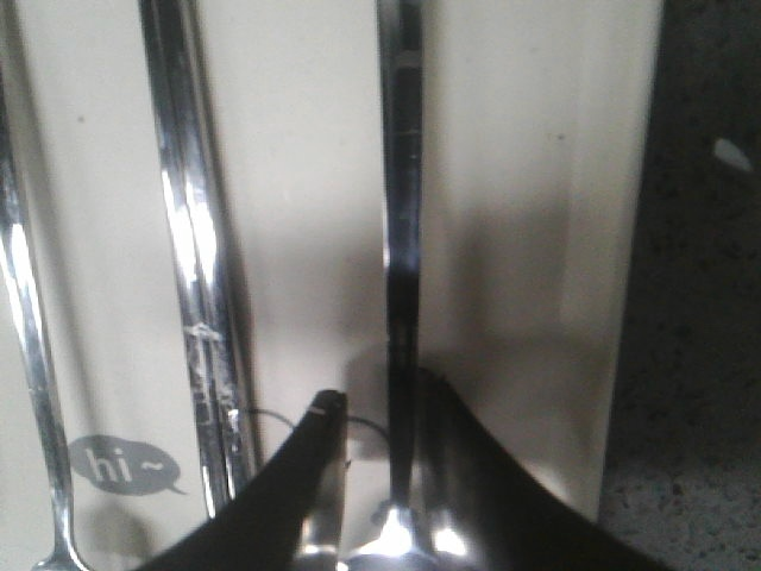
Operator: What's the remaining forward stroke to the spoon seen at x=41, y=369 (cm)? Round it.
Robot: About 3 centimetres, forward only.
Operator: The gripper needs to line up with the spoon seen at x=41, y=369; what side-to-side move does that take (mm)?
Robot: That's 84 millimetres to the left.
